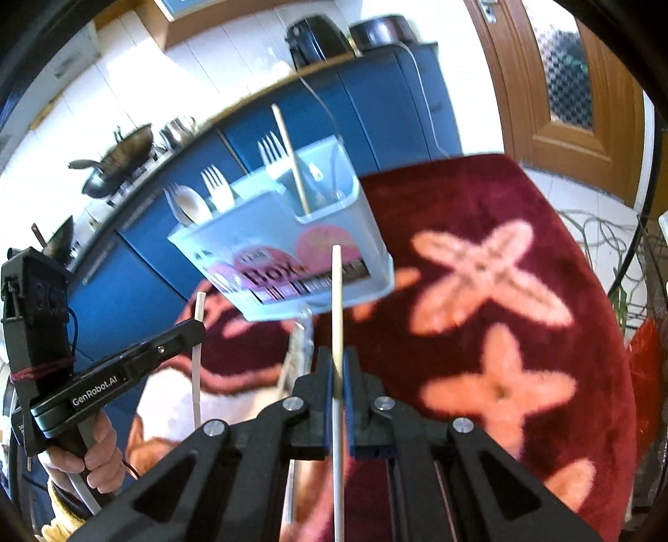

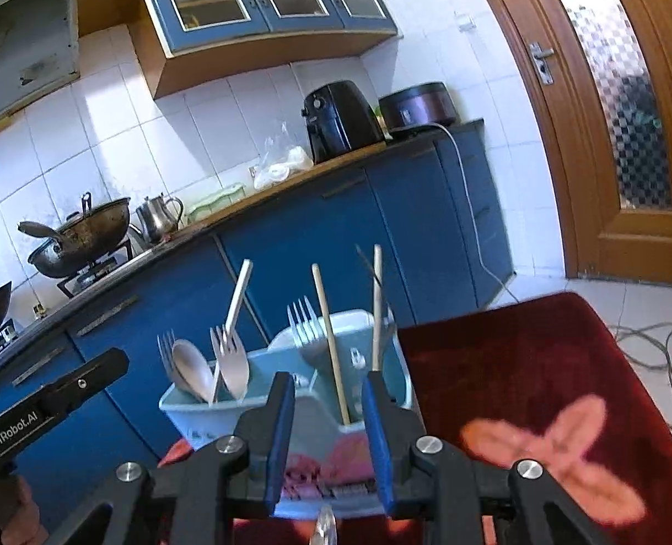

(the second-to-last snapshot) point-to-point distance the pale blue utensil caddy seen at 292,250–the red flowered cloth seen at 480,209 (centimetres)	22
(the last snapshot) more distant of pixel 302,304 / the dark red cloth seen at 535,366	pixel 302,304
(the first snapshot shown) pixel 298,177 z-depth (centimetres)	21
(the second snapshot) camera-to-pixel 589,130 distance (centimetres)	96
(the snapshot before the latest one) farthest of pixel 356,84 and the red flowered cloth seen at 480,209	pixel 356,84
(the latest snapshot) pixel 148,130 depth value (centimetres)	100
